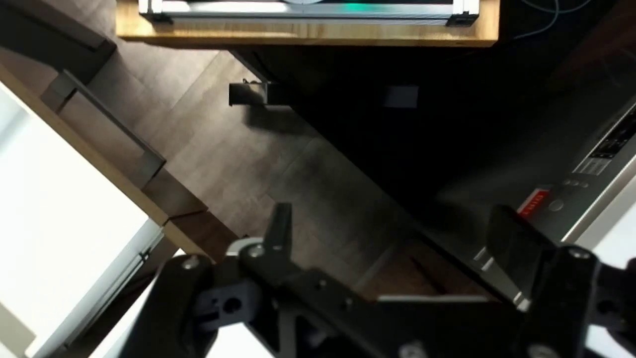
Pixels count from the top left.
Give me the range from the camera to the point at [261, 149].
151.3cm
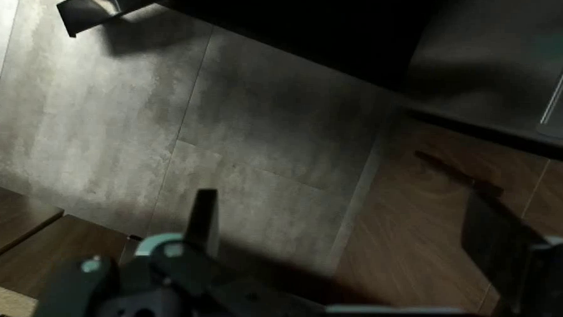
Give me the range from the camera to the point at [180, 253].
11.3cm
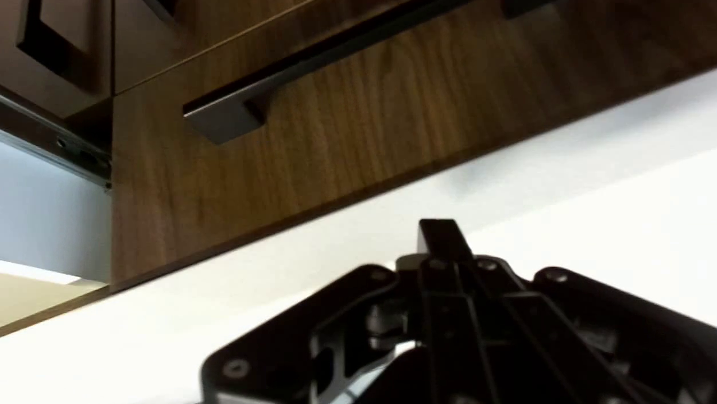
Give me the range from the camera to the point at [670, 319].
10.1cm
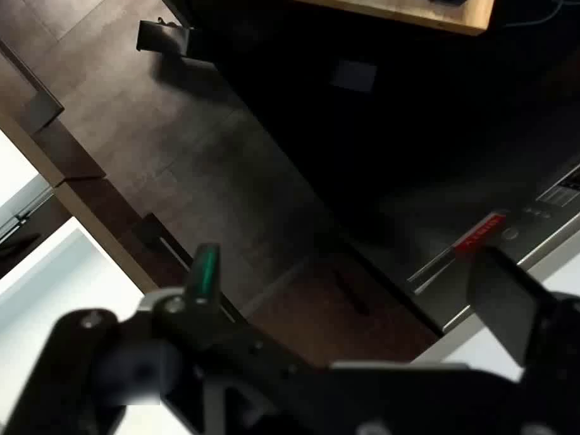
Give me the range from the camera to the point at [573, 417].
7.7cm
